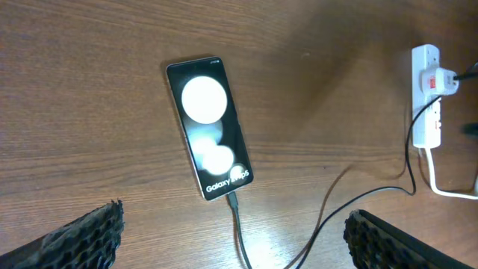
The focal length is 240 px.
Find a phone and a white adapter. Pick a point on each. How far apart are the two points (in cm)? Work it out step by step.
Phone: pixel (196, 77), depth ≈ 28.6 cm
White adapter: pixel (434, 83), depth ≈ 44.9 cm
Gap in the image plane ≈ 41.6 cm
Depth gap = 44.9 − 28.6 = 16.3 cm
Distance = √(gap in the image plane² + depth gap²) = √(41.6² + 16.3²) = 44.7 cm
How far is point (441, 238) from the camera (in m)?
0.544
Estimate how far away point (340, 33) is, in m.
0.409
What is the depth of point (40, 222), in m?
0.224
